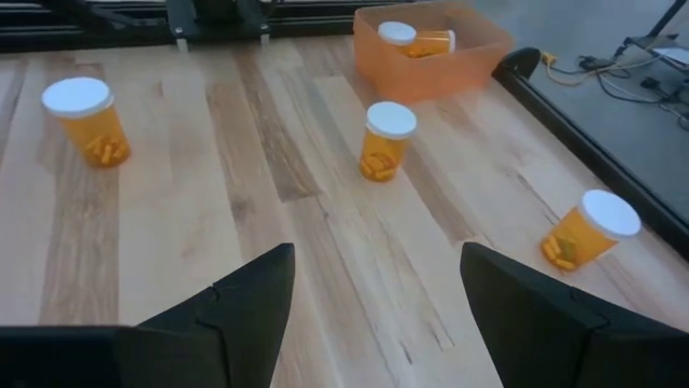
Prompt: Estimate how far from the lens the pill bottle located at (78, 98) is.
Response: 10.6 inches

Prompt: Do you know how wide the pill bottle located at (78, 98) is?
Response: 1.8 inches

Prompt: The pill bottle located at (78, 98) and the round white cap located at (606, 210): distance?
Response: 16.9 inches

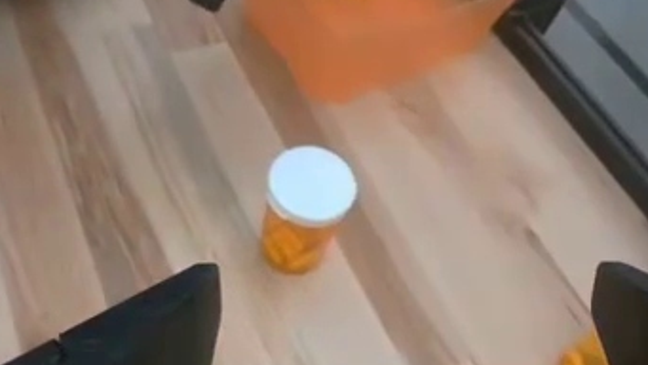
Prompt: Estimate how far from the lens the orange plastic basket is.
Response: 15.5 inches

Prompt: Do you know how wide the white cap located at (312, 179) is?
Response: 1.8 inches

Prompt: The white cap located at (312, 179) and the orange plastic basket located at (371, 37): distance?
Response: 5.0 inches

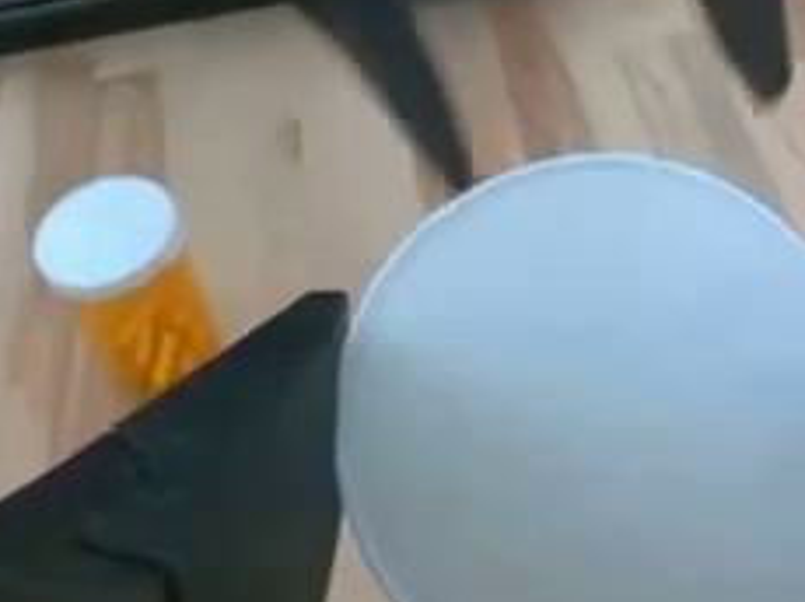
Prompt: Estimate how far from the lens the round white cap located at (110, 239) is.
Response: 13.7 inches

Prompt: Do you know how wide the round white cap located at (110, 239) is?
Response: 1.7 inches

